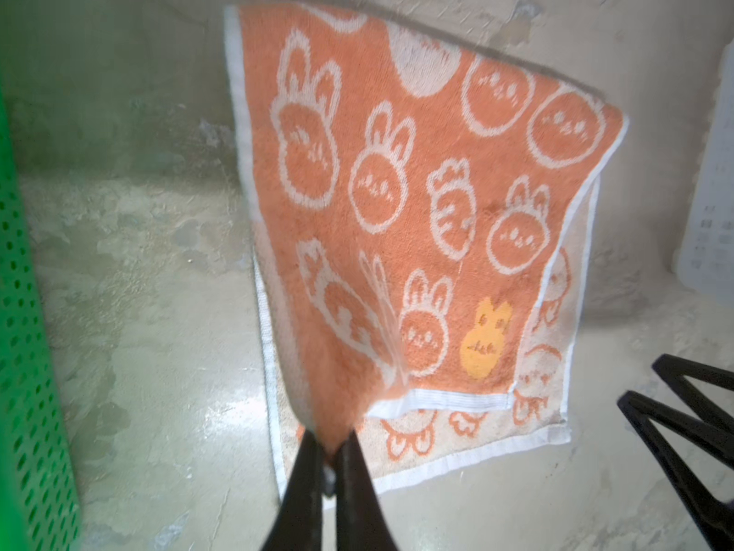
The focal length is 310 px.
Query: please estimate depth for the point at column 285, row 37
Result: 0.149 meters
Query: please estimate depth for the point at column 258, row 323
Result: 0.182 meters
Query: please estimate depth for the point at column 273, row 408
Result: 0.196 meters
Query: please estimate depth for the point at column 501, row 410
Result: 0.272 meters
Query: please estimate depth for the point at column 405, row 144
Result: 0.190 meters
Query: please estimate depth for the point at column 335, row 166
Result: 0.174 meters
